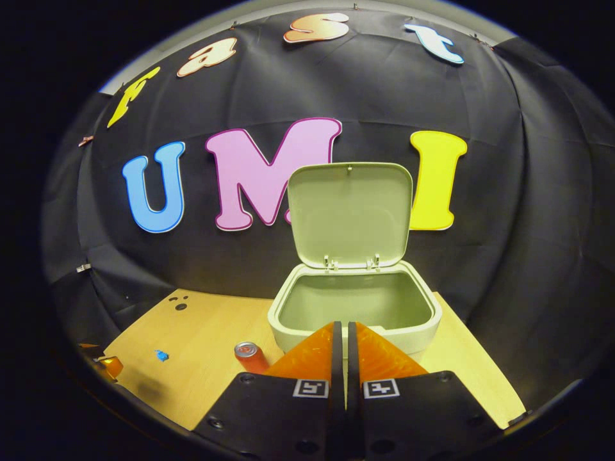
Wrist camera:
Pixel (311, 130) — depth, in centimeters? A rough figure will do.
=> The depth is 47cm.
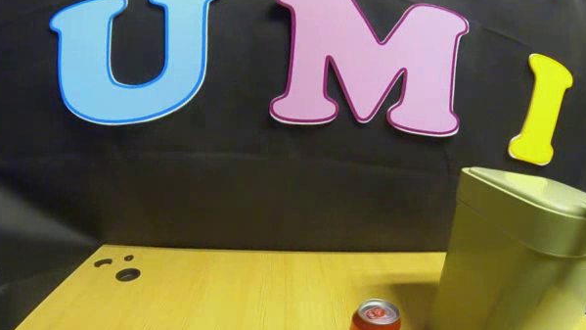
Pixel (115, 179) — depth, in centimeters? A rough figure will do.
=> The depth is 57cm.
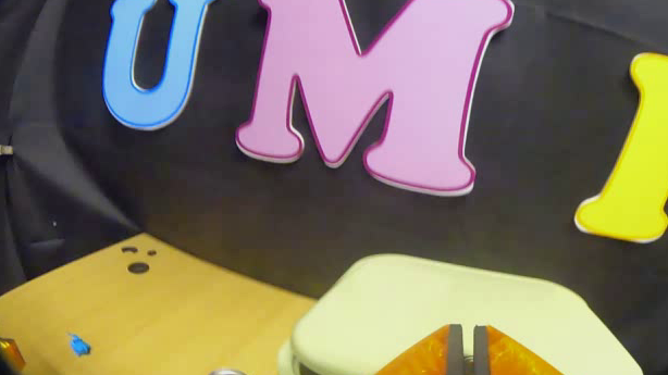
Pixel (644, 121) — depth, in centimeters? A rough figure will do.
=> The depth is 32cm.
